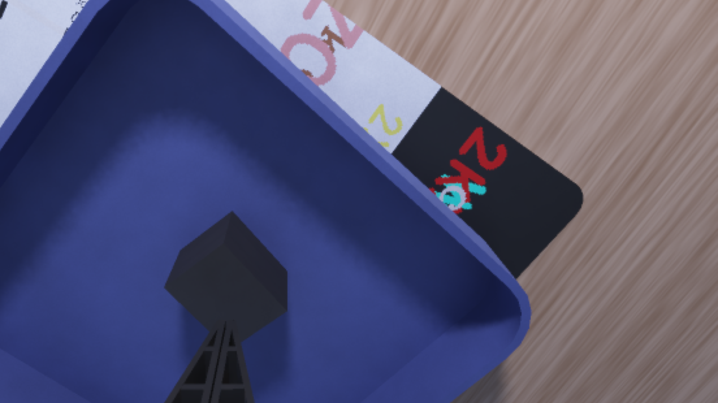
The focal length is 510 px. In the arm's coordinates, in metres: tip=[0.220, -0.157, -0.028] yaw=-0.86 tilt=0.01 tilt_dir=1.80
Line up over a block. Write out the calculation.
Block: at (229, 278)
Spot straight below the gripper: (233, 306)
Gap right in the image ≈ -0.002 m
Gap up in the image ≈ 0.013 m
Image right, in the arm's axes = (cos(yaw), sin(yaw)) = (cos(-0.86), sin(-0.86)) = (0.652, -0.758)
Image up, in the arm's axes = (-sin(yaw), cos(yaw)) = (0.758, 0.652)
Move = gap right × image right + gap up × image up = -0.002 × (0.652, -0.758) + 0.013 × (0.758, 0.652) = (0.009, 0.010) m
New position = tip + move = (0.220, -0.157) + (0.009, 0.010) = (0.229, -0.147) m
Distance to move = √(0.009² + 0.010²) = 0.013 m
Lined up before moving (within 0.02 m)? 0.013 < 0.02, so yes
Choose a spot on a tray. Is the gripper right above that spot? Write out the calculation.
Tray: at (142, 181)
Spot straight below the gripper: (233, 306)
Gap right in the image ≈ -0.044 m
Gap up in the image ≈ 0.044 m
Image right, in the arm's axes = (cos(yaw), sin(yaw)) = (cos(-0.86), sin(-0.86)) = (0.652, -0.758)
Image up, in the arm's axes = (-sin(yaw), cos(yaw)) = (0.758, 0.652)
Move = gap right × image right + gap up × image up = -0.044 × (0.652, -0.758) + 0.044 × (0.758, 0.652) = (0.005, 0.062) m
New position = tip + move = (0.220, -0.157) + (0.005, 0.062) = (0.225, -0.095) m
Distance to move = √(0.005² + 0.062²) = 0.062 m
Lined up (within 0.02 m)? 0.062 ≥ 0.02, so no
